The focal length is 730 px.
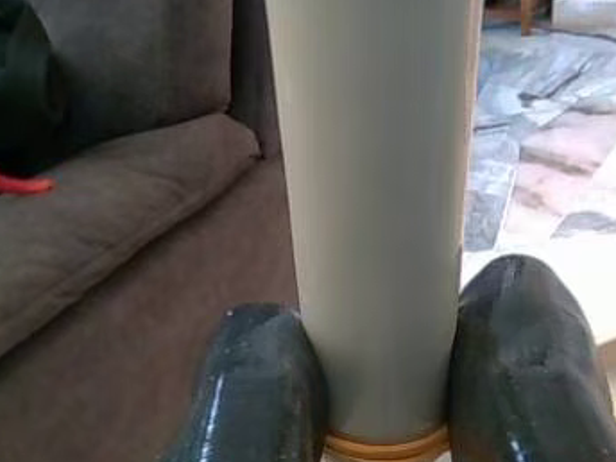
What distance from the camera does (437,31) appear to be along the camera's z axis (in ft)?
0.236

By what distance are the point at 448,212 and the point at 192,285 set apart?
76.6cm

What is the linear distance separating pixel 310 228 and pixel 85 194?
2.375ft

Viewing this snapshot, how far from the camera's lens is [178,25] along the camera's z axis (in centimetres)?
84.1

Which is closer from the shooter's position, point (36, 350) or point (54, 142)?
point (36, 350)

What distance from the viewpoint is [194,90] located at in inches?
34.21

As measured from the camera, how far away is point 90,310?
72.8 cm

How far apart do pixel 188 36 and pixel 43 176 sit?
22.5 centimetres

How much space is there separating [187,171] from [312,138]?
0.768 metres

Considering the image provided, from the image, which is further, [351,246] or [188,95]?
[188,95]

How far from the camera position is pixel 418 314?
84 mm

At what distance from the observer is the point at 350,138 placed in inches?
2.93

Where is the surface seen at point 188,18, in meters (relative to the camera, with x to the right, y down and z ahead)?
(-0.133, -0.237, 0.844)

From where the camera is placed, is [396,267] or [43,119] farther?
[43,119]

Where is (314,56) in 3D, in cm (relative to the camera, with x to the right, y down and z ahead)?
(0.1, -1.7, 7.1)

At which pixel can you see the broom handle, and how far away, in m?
(376, 160), 0.076 m

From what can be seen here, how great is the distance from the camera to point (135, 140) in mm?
850

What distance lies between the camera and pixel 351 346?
0.282 feet
